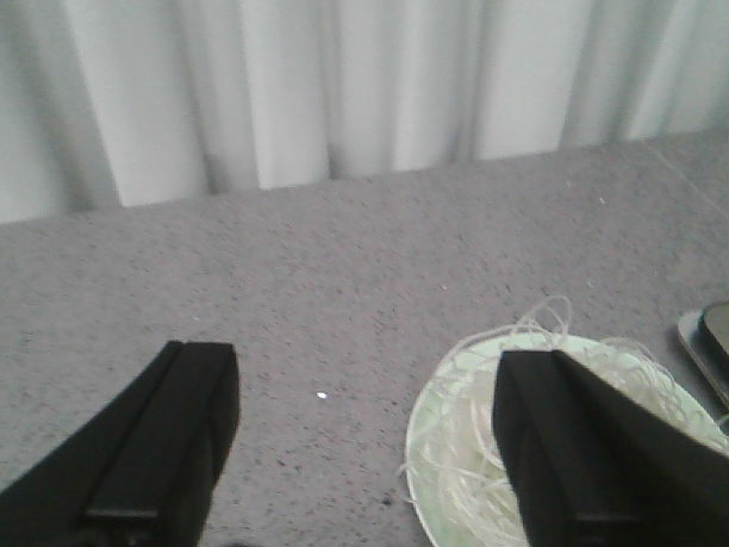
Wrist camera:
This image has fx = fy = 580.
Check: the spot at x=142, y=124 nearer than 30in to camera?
Yes
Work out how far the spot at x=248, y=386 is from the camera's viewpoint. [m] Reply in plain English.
The camera sees the spot at x=248, y=386 at a depth of 0.412m.
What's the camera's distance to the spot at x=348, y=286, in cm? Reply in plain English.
From the viewpoint of this photo, the spot at x=348, y=286 is 48.1cm away.
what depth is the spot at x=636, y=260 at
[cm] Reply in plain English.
The estimated depth of the spot at x=636, y=260 from the camera is 49.3cm.
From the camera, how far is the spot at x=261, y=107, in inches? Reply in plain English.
In this image, the depth of the spot at x=261, y=107 is roughly 20.8in.
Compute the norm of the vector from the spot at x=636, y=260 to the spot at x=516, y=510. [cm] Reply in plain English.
The actual distance between the spot at x=636, y=260 and the spot at x=516, y=510 is close to 28.1cm.
